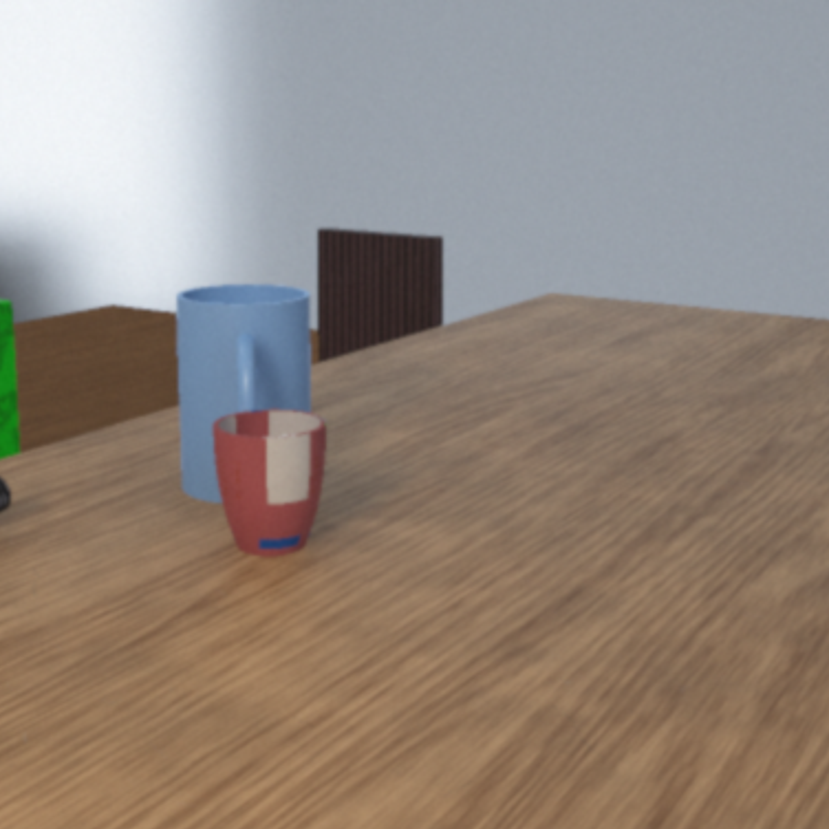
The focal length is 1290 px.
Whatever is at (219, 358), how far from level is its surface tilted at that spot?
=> 90 deg
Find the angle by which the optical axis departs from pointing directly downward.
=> 76 deg
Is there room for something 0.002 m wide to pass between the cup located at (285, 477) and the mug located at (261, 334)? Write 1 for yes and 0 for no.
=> 1
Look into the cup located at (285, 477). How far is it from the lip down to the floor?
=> 0.062 m
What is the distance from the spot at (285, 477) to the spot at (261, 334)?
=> 0.110 m
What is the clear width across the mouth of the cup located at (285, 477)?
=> 0.051 m
